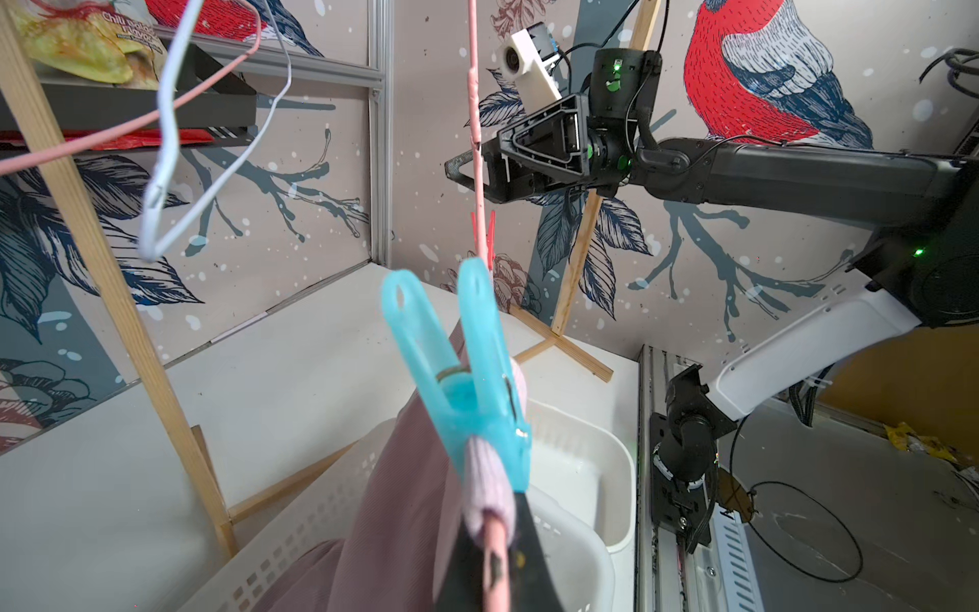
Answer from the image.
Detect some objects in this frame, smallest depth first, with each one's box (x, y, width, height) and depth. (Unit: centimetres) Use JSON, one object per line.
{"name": "white plastic basket", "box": [180, 419, 434, 193], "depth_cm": 30.9}
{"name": "white plastic basket", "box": [526, 399, 110, 154], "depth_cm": 49.6}

